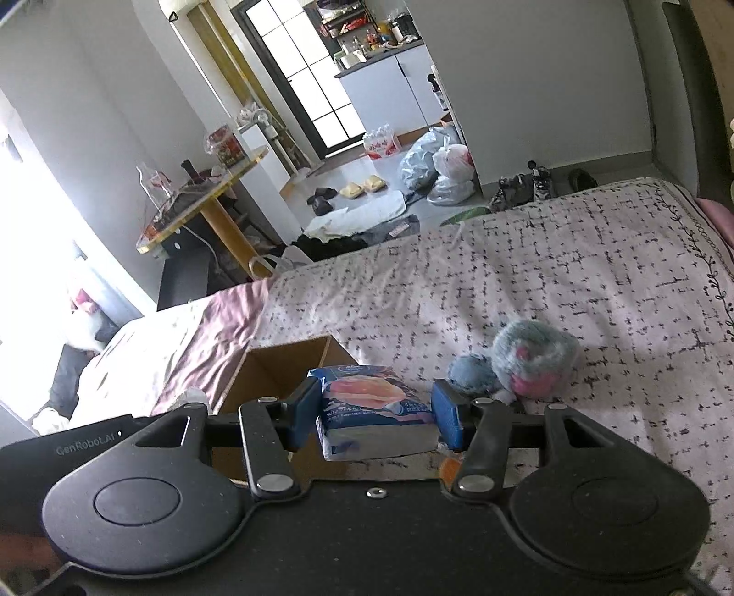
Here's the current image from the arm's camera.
Estimate how far from the lens the patterned bedspread @ column 528, row 275 is. Report lengths in cm. Just the number.

45.2

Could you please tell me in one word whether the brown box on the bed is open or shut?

Open

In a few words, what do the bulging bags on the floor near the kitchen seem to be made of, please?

Thin plastic

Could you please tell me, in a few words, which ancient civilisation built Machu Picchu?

The Inca civilisation

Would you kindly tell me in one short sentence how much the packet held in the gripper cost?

I'm afraid I can't tell its price from the photo.

